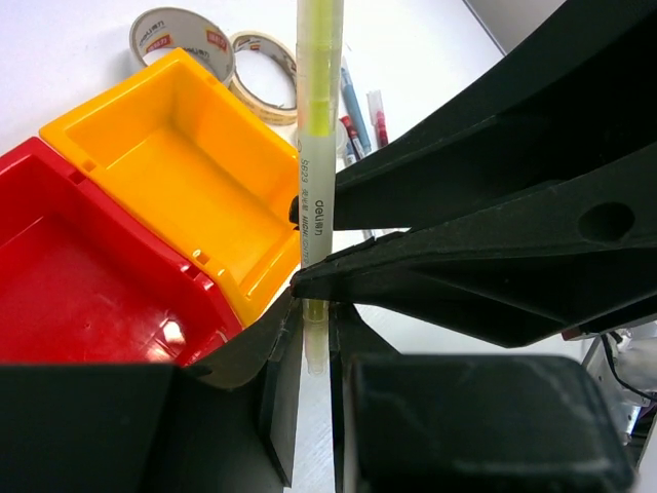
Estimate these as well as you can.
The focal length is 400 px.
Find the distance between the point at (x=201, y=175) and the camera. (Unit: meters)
Looks like 0.349 metres.
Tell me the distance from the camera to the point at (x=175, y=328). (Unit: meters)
That's 0.304 metres.
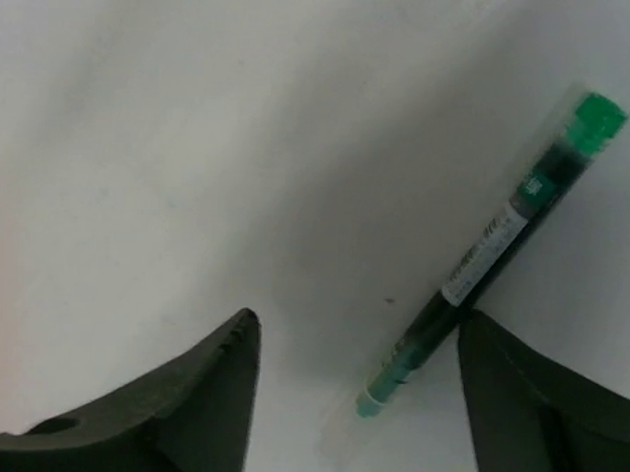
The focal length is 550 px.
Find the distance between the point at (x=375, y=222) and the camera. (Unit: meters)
Looks like 0.139 metres.
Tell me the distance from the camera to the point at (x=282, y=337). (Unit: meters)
That's 0.170 metres.
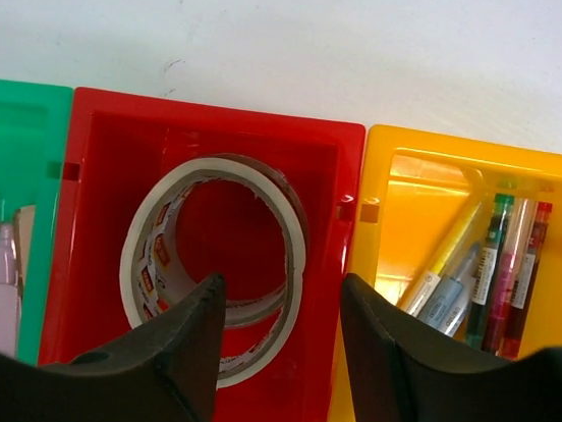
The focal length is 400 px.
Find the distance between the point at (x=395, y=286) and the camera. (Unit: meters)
Looks like 0.223 metres.
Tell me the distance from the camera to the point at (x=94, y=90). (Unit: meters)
That's 0.162 metres.
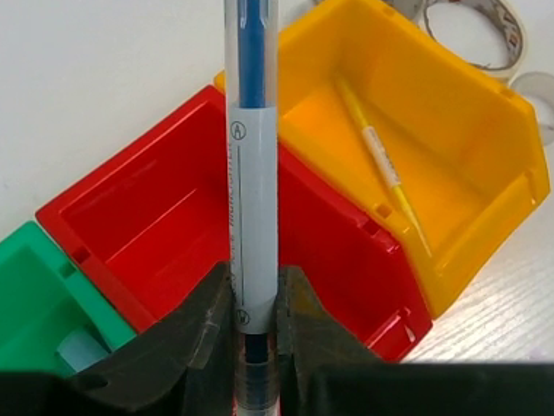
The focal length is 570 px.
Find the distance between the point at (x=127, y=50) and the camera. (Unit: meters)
Looks like 0.425 metres.
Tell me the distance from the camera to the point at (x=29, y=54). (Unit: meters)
That's 0.420 metres.
